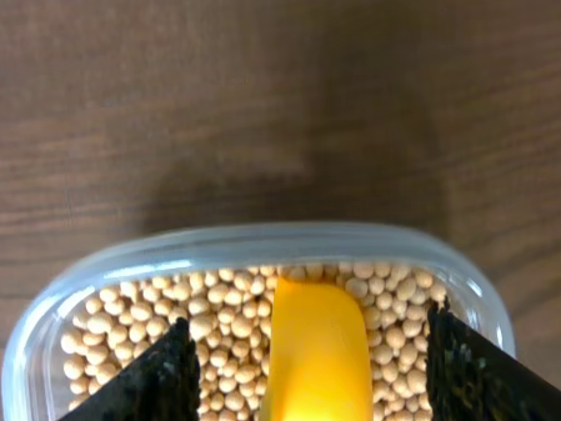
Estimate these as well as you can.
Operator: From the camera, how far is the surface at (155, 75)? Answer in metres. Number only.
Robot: 0.190
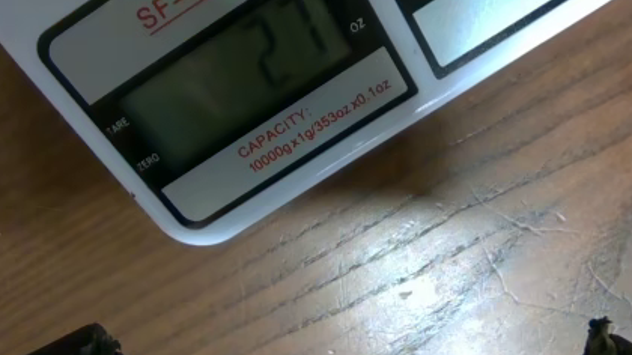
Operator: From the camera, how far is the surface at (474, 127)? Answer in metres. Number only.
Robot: 0.137
